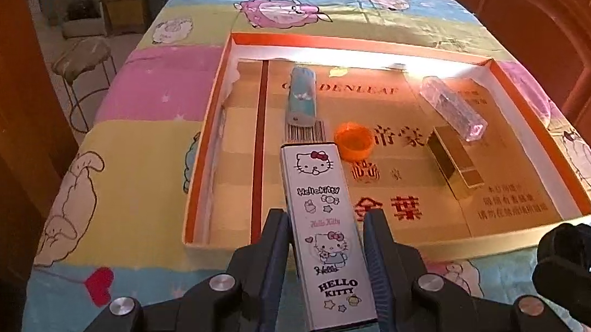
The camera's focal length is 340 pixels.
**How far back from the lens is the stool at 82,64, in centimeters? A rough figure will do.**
Looks like 91 cm.

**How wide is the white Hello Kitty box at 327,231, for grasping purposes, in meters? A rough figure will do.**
0.02 m or so.

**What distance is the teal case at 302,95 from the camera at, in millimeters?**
Maybe 275 mm.

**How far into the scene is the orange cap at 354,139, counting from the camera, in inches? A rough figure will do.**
About 10 in.

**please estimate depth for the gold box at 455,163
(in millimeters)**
About 241 mm from the camera.

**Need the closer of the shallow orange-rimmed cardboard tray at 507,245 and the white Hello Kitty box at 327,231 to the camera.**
Going with the white Hello Kitty box.

